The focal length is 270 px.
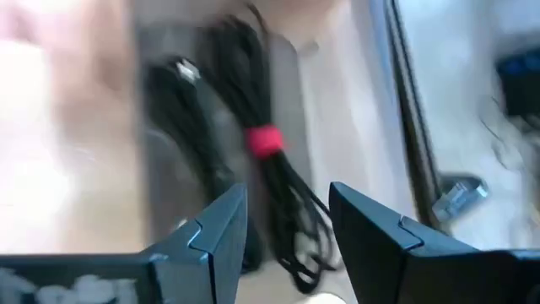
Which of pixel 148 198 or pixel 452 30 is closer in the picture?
pixel 148 198

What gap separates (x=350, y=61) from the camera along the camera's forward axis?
0.26 m

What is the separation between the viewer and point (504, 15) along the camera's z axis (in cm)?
201.6

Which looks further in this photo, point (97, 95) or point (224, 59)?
point (224, 59)

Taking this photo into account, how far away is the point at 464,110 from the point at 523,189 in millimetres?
830

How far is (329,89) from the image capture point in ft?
0.80

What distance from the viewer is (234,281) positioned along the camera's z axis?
8.0 cm

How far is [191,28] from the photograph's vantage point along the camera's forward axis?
0.19 m

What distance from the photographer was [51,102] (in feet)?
0.51

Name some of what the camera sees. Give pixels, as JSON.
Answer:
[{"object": "red band", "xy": [263, 140]}]

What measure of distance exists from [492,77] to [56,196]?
8.102 ft

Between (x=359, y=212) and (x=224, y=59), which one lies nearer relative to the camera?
(x=359, y=212)

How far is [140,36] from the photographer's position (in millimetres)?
179

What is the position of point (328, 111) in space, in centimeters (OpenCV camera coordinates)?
(5.3, -3.6, 24.2)

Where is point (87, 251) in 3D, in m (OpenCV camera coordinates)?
(-0.104, 0.057, 0.155)

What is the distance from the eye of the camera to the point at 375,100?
26.7cm

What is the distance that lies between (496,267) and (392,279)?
0.100 ft

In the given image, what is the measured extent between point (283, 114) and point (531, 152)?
8.741ft
